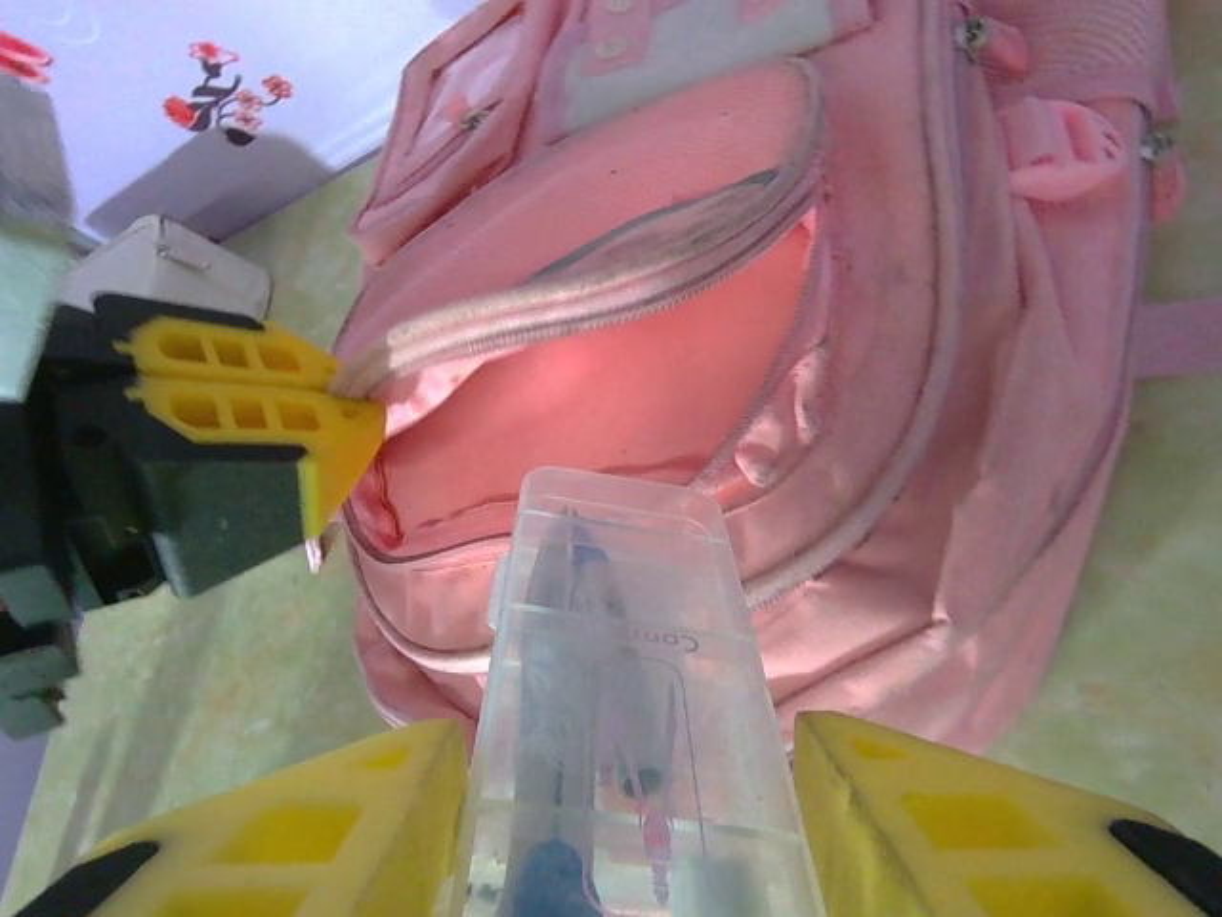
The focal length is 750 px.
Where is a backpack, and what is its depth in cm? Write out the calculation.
Pixel: (795, 258)
Endpoints: (340, 375), (1131, 375)
Apparent size = 1131 − 340 = 791 px
Real size ≈ 20.9 cm
Depth = focal length × real size / apparent size = 750 × 20.9 / 791 = 19.8 cm
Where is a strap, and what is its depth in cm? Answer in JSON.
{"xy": [1177, 335], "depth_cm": 24.0}
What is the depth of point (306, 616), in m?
0.458
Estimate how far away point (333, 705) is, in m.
0.418
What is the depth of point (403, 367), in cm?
18.5
